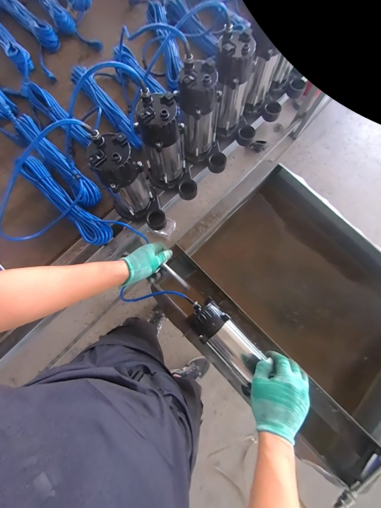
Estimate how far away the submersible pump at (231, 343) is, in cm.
50.3
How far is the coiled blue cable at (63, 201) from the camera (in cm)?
61.0
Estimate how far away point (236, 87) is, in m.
0.520
